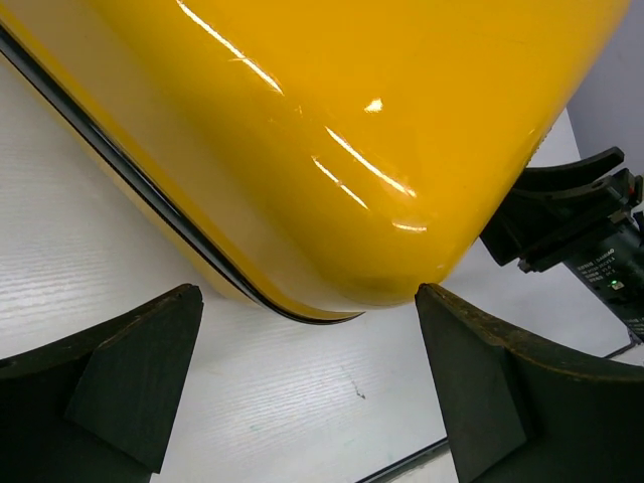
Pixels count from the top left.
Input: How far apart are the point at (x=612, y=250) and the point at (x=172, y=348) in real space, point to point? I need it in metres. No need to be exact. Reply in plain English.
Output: I'd say 0.30 m.
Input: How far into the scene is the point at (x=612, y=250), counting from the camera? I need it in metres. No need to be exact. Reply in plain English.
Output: About 0.28 m.
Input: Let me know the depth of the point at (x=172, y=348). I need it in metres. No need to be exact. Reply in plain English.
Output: The point at (x=172, y=348) sits about 0.12 m away.
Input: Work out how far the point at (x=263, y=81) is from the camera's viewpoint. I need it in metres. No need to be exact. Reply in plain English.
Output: About 0.12 m.
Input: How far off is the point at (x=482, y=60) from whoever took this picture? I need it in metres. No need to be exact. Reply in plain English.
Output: Around 0.17 m.
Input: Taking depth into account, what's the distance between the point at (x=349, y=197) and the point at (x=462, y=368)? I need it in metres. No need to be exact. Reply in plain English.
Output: About 0.06 m.
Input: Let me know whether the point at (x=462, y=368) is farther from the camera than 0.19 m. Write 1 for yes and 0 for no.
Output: 0
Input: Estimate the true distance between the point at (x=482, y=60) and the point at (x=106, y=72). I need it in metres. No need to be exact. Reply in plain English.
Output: Somewhere around 0.15 m.
